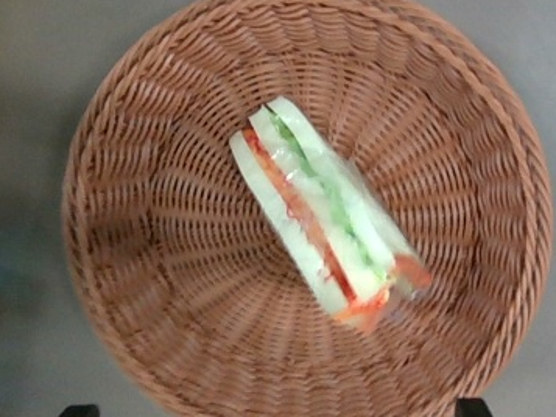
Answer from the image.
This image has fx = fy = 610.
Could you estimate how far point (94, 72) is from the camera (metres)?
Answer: 0.419 m
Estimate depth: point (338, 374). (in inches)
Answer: 16.4 in
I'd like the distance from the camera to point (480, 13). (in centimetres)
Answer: 37.1 cm
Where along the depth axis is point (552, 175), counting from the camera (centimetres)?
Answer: 38.2 cm
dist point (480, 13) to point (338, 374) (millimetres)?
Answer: 259 mm
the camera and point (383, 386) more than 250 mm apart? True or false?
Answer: true
